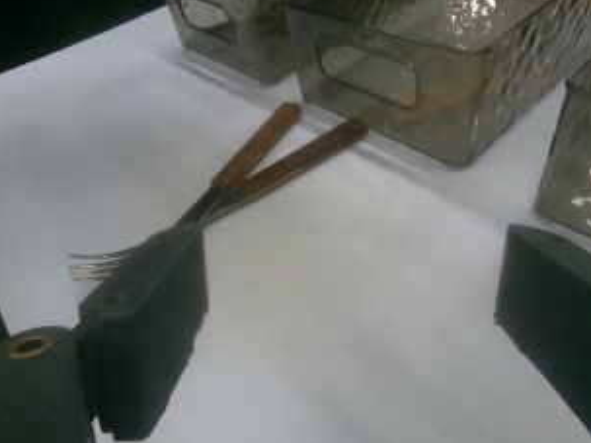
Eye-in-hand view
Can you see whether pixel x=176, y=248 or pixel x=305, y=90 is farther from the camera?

pixel x=305, y=90

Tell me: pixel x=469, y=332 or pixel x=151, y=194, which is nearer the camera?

pixel x=469, y=332

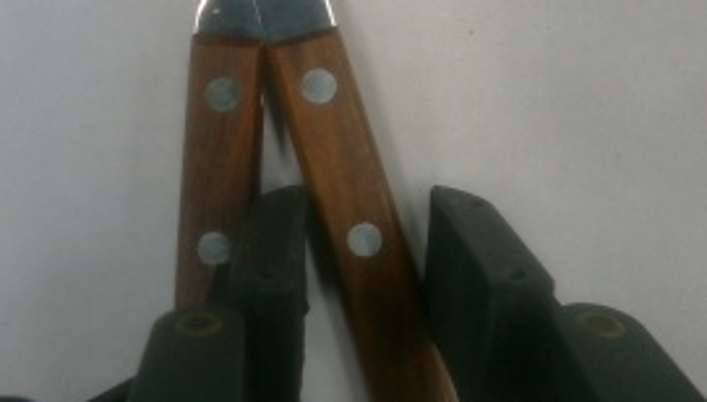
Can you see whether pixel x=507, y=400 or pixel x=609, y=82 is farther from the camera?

pixel x=609, y=82

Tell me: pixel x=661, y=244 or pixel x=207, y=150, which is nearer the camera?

pixel x=207, y=150

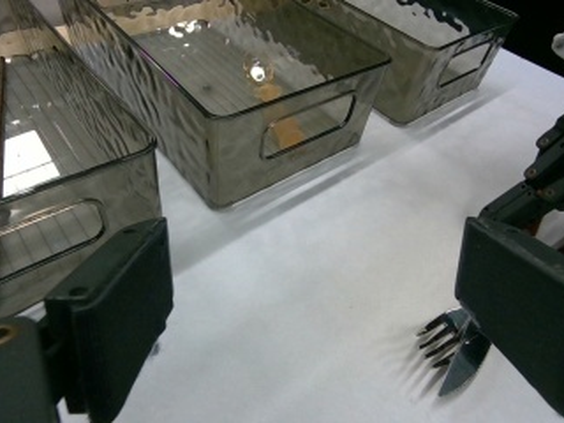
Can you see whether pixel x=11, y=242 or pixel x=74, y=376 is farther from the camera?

pixel x=11, y=242

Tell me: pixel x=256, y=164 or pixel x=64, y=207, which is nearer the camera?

pixel x=64, y=207

